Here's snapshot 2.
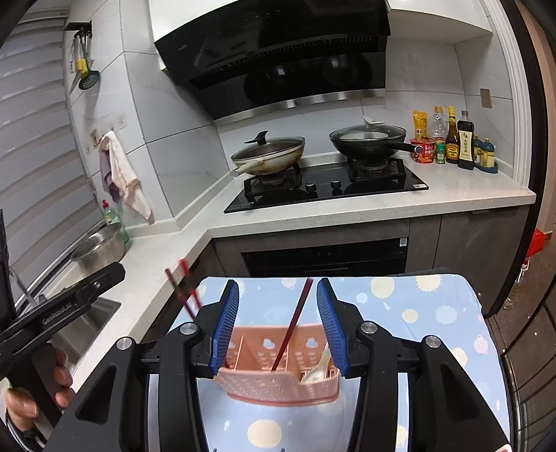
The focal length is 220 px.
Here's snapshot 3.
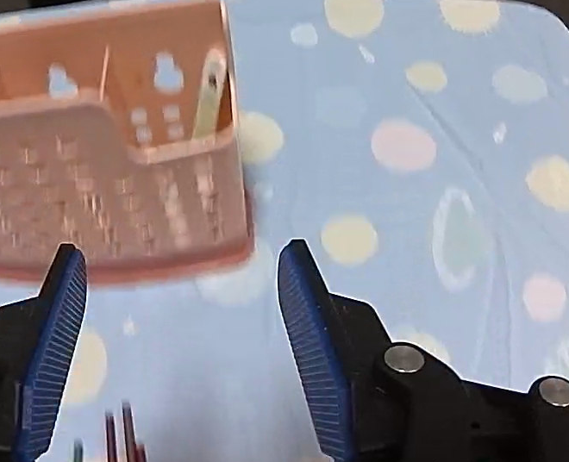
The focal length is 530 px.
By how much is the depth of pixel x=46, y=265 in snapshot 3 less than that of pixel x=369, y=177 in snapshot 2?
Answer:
49.2 cm.
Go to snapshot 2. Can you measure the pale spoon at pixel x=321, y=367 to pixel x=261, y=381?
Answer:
9.5 cm.
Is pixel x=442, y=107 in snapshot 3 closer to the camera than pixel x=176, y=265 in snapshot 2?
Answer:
Yes.
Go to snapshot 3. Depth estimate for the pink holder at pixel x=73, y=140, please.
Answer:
21.1 cm.
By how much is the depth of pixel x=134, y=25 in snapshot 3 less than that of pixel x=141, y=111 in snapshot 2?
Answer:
37.4 cm.
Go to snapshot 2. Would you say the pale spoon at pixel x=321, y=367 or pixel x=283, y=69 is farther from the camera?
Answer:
Pixel x=283, y=69.
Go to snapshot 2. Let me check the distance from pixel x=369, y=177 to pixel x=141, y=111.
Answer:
87.7 cm.
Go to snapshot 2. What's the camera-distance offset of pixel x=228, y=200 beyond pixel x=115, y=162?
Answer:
30.9 cm.
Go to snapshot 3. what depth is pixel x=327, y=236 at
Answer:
32.2 cm.
